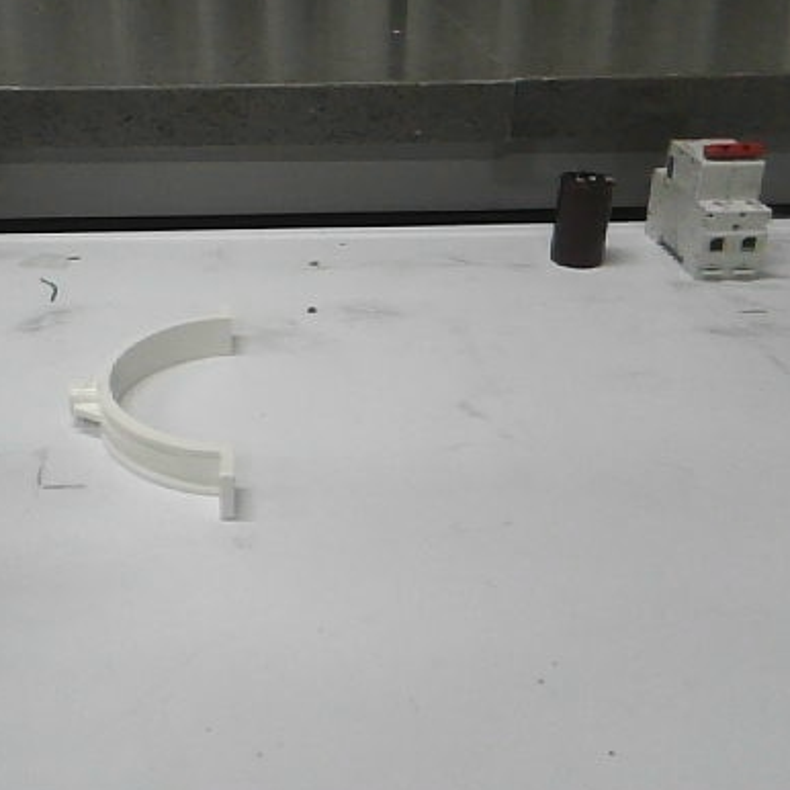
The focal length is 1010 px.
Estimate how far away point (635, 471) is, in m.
0.411
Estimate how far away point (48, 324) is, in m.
0.537
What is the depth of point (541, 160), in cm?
65.3
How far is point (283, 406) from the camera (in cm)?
46.0
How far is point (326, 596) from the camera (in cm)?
34.4
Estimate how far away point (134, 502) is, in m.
0.393
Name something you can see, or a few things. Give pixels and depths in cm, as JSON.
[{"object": "white half pipe clamp", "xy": [166, 461], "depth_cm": 39.9}, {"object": "dark brown cylindrical coupling", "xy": [582, 220], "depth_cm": 57.7}]
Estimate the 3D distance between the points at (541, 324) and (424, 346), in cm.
6.9
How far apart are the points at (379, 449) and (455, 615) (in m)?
0.100
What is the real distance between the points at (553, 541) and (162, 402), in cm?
18.5
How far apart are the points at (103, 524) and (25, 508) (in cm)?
3.3
